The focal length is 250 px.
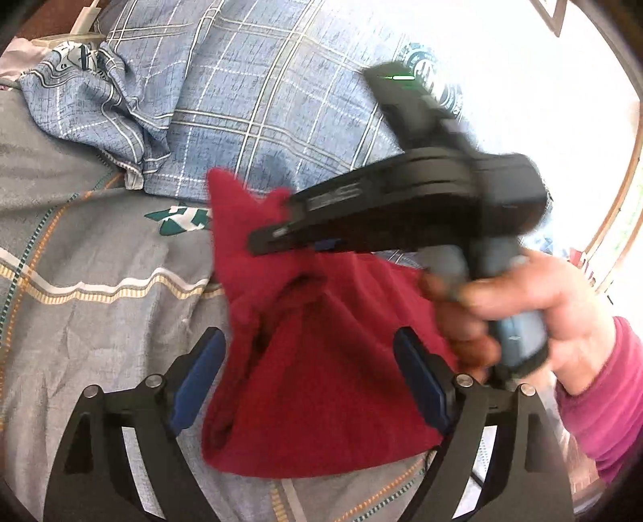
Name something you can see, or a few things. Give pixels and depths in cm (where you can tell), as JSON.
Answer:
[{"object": "grey striped bedsheet", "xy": [80, 257]}, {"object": "small red fleece garment", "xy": [321, 381], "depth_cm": 15.1}, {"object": "blue plaid pillow", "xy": [261, 100], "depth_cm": 25.1}]

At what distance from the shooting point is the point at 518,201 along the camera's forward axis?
6.4cm

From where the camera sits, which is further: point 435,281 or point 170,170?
point 170,170

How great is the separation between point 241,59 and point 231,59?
1.3 cm

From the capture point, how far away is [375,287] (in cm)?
24.7

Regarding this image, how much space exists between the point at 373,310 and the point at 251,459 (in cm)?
15.5

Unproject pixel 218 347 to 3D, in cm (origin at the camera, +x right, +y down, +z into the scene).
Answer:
(-4.2, 3.9, 10.3)

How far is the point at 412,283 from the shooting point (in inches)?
11.73

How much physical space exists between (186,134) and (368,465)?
0.361m

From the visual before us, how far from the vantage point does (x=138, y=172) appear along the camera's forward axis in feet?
0.677

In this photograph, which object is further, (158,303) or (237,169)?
(237,169)

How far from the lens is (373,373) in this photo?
165 millimetres

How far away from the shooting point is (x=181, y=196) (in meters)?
0.265

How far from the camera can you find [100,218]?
17.0cm

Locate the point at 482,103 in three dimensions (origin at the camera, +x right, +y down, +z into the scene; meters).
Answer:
(0.346, -0.318, 0.327)

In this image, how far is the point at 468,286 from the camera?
93 mm

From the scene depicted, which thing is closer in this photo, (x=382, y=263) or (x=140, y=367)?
(x=140, y=367)

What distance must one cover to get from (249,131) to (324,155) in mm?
101
